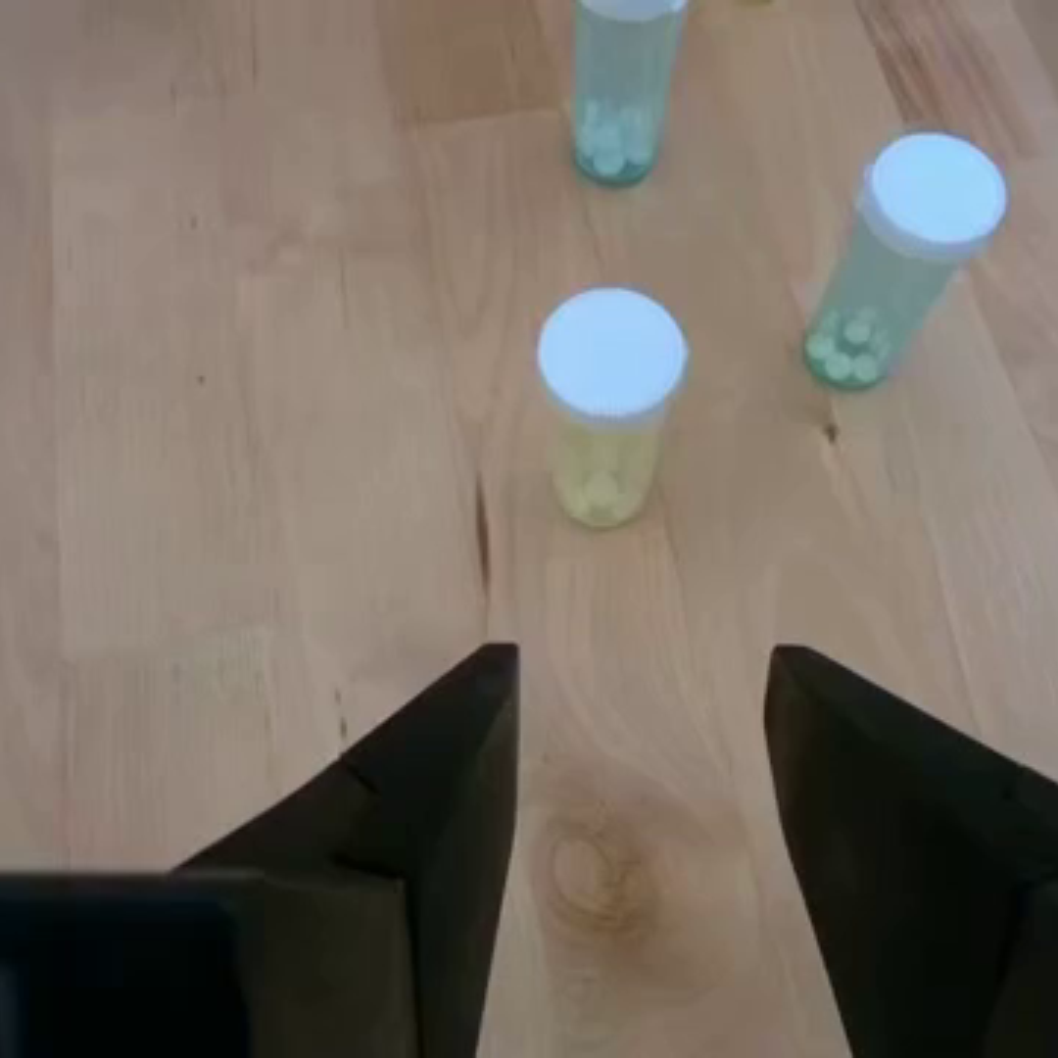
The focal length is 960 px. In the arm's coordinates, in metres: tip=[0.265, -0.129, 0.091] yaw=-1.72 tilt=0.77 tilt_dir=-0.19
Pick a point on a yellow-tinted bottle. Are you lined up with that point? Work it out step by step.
Yellow-tinted bottle: at (609, 407)
Where the gripper would land if it went straight down: (587, 824)
Error right in the image ~ 0.000 m
Error up in the image ~ 0.065 m
Image right, in the arm's axes = (cos(yaw), sin(yaw)) = (cos(-1.72), sin(-1.72)) = (-0.149, -0.989)
Image up, in the arm's axes = (-sin(yaw), cos(yaw)) = (0.989, -0.149)
Move = error right * image right + error up * image up = 0.000 * (-0.149, -0.989) + 0.065 * (0.989, -0.149) = (0.064, -0.010) m
Goal = tip + move = (0.265, -0.129) + (0.064, -0.010) = (0.329, -0.139) m
Length of the move = sqrt(0.064**2 + (-0.010)**2) = 0.065 m
Lined up (within 0.02 m)? 0.065 >= 0.02, so no
